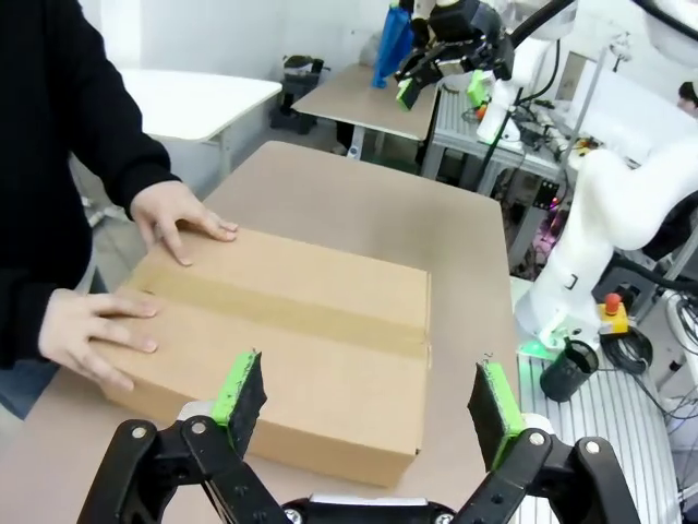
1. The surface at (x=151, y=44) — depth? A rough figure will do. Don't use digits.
sixty-one inches
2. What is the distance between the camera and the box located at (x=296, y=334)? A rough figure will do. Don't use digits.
sixteen inches
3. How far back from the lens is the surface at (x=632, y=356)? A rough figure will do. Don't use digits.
twenty-nine inches
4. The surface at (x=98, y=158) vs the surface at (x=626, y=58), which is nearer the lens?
the surface at (x=98, y=158)
